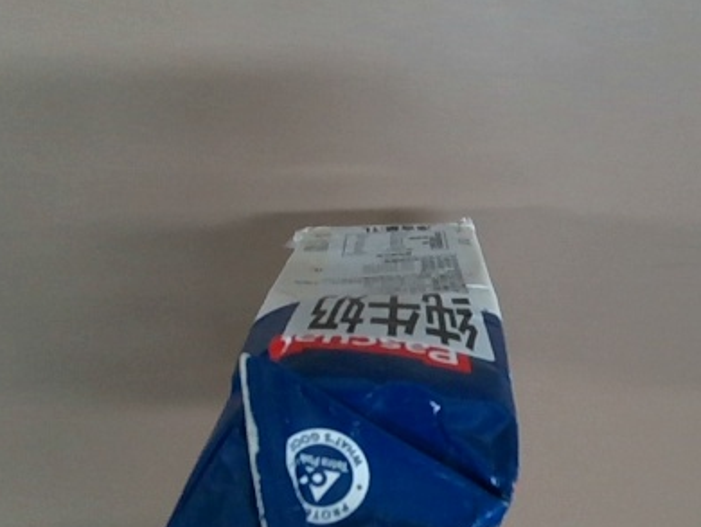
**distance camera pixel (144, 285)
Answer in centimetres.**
~35.5 cm

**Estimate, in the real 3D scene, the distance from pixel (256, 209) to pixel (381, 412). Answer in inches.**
~8.8 in

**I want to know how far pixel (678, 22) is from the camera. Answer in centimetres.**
~31.1 cm

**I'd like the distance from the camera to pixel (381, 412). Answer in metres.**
~0.132 m

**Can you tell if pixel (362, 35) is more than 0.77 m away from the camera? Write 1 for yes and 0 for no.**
0

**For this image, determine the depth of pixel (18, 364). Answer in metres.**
~0.369 m

